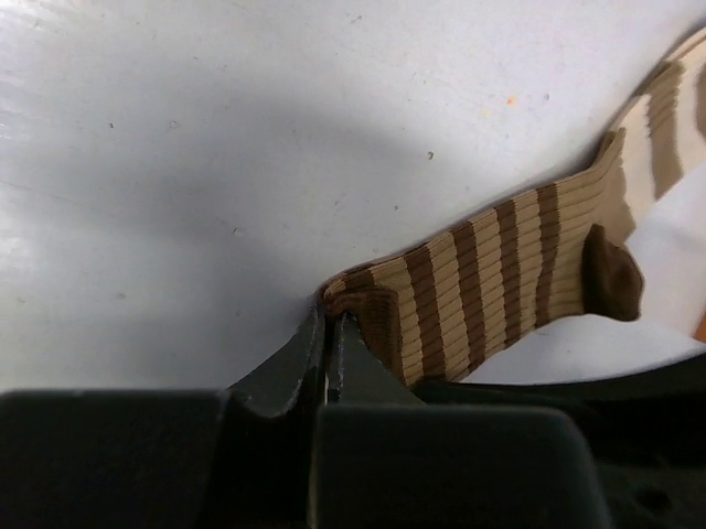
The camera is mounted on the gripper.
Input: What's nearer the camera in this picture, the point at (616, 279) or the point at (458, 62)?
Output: The point at (458, 62).
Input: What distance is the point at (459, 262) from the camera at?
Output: Around 17.5 centimetres.
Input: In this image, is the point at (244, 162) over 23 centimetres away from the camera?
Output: No.
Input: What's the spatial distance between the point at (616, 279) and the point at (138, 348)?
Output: Around 21.9 centimetres.
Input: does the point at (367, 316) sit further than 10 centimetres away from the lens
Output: Yes.
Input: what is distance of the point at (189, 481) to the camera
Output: Around 3.1 centimetres.
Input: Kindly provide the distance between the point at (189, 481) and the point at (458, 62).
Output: Around 15.8 centimetres.
